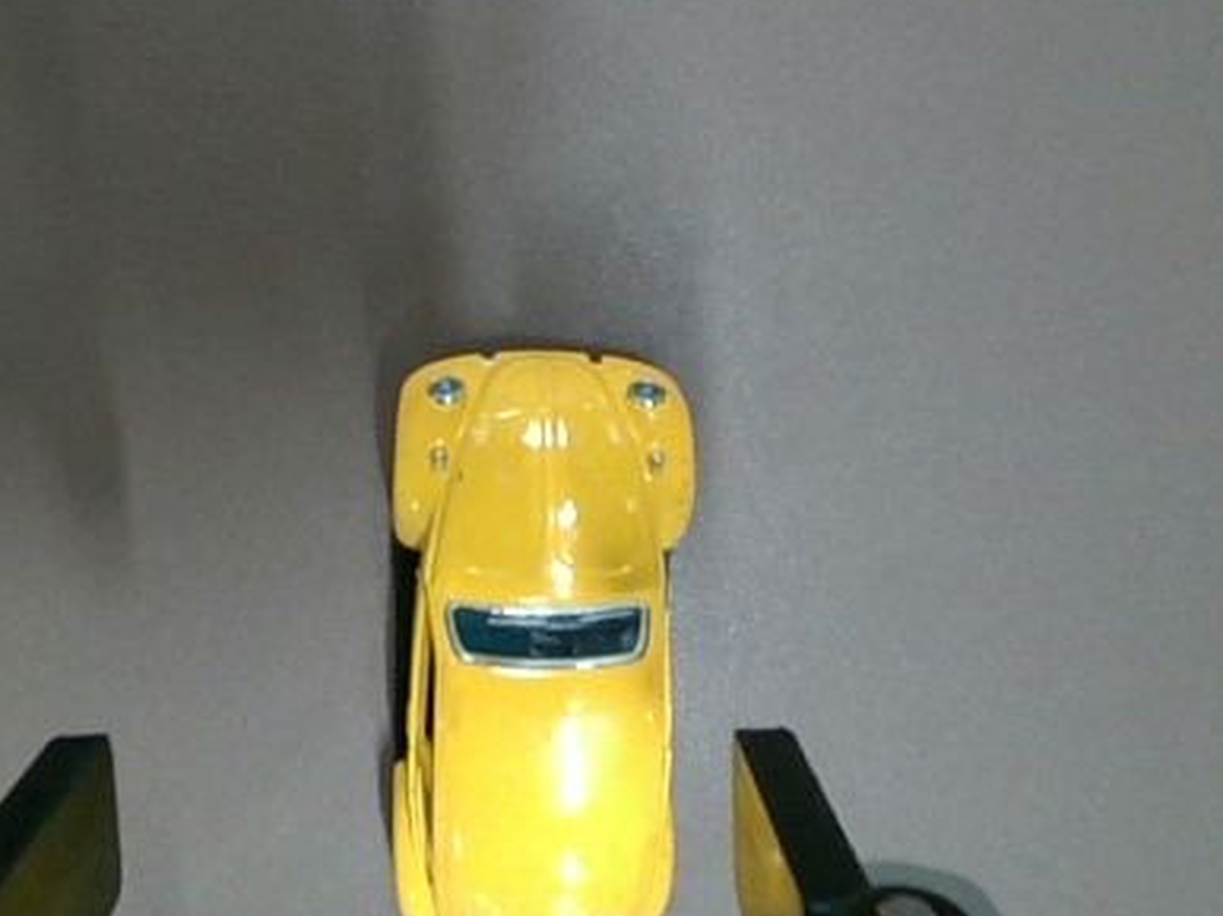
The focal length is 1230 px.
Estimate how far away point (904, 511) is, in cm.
20.8
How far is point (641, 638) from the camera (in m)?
0.177
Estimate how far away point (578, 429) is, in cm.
18.0
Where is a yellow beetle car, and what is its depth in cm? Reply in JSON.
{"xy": [546, 467], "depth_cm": 17.8}
